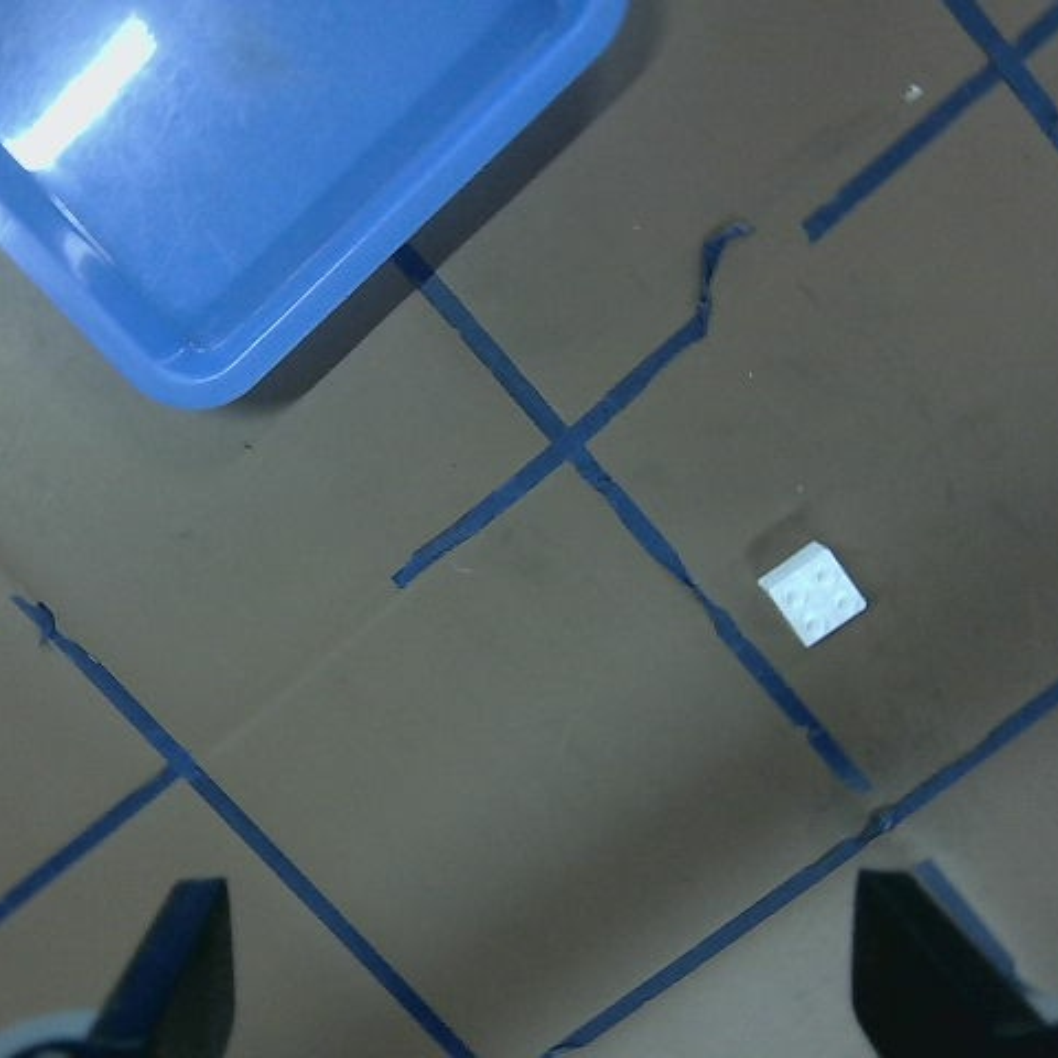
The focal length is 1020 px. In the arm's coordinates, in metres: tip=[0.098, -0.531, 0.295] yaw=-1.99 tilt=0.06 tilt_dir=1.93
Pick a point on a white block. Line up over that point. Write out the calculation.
White block: at (812, 589)
Where the gripper would land: (518, 569)
Gap right in the image: about 0.129 m
Gap up in the image: about -0.010 m
Image right, in the arm's axes = (cos(yaw), sin(yaw)) = (cos(-1.99), sin(-1.99)) = (-0.407, -0.913)
Image up, in the arm's axes = (-sin(yaw), cos(yaw)) = (0.913, -0.407)
Move = gap right * image right + gap up * image up = 0.129 * (-0.407, -0.913) + (-0.010) * (0.913, -0.407) = (-0.062, -0.114) m
Goal = tip + move = (0.098, -0.531) + (-0.062, -0.114) = (0.036, -0.645) m
Length of the move = sqrt((-0.062)^2 + (-0.114)^2) = 0.130 m
Lined up already (within 0.02 m)? 0.130 >= 0.02, so no
